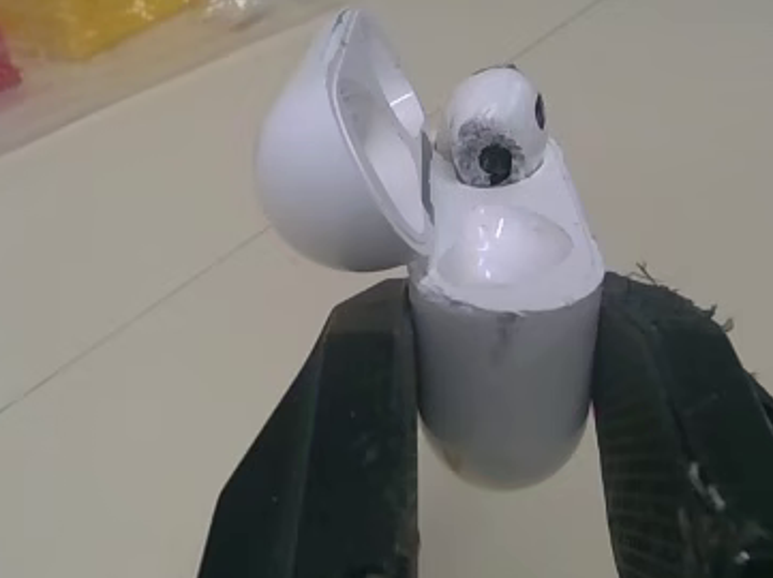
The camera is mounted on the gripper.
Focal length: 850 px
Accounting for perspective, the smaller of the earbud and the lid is the earbud.
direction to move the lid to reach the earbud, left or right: right
